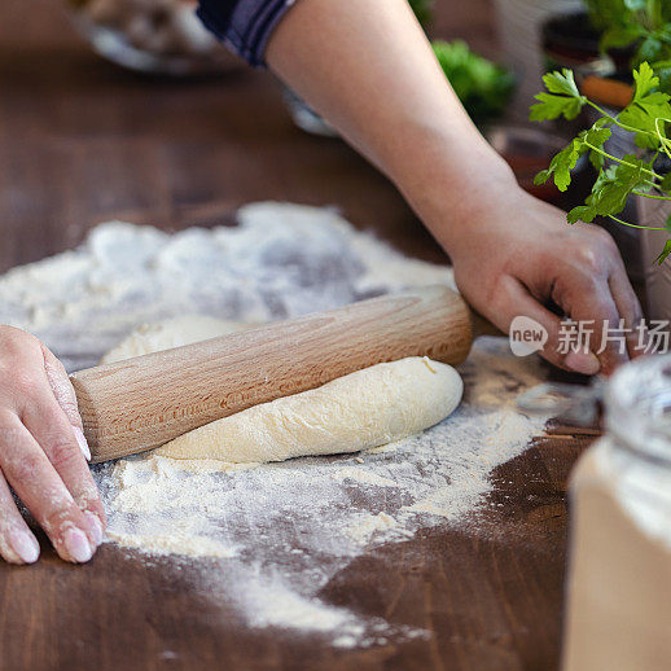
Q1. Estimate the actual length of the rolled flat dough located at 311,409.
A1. 7.7 in

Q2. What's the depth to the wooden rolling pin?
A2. 35.1 in

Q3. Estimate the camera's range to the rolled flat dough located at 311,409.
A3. 34.3 in

